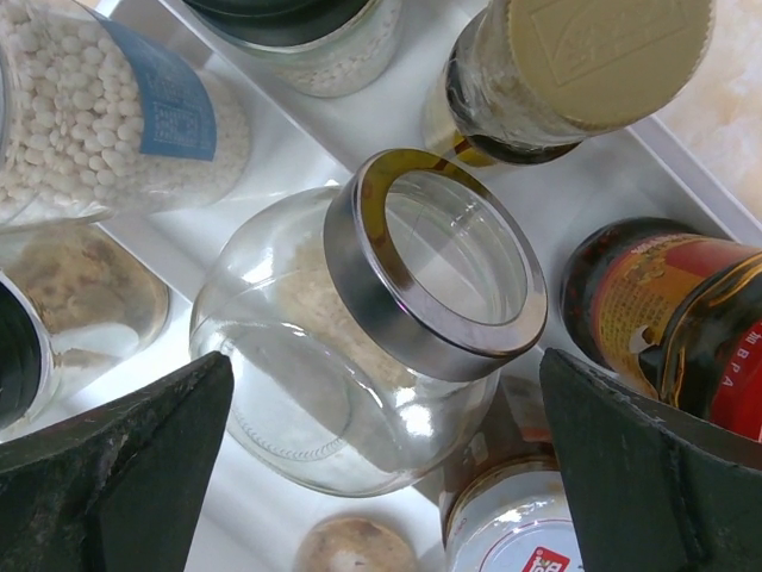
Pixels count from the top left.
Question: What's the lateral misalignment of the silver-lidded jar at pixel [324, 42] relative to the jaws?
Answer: left: 1.6 cm

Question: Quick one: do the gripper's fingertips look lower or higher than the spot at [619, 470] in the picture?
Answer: higher

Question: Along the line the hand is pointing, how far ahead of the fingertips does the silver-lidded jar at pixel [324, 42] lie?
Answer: 5.7 cm

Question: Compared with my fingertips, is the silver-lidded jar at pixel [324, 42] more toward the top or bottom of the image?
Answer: top

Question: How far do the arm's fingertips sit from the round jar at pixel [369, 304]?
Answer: 3.2 cm

